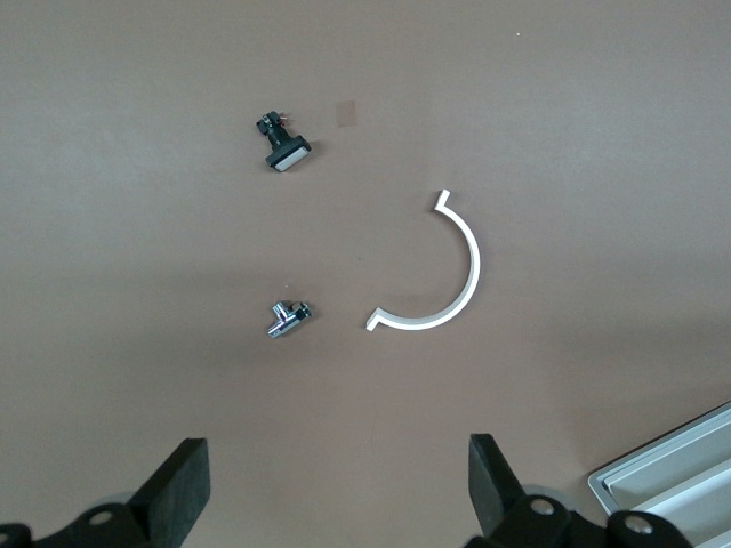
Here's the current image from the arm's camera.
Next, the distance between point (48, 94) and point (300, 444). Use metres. 0.544 m.
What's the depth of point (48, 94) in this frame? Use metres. 0.533 m.
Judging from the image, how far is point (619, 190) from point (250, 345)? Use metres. 0.496 m.
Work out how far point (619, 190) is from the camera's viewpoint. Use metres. 0.524 m.
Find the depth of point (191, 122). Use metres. 0.532 m.
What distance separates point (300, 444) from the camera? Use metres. 0.602 m.
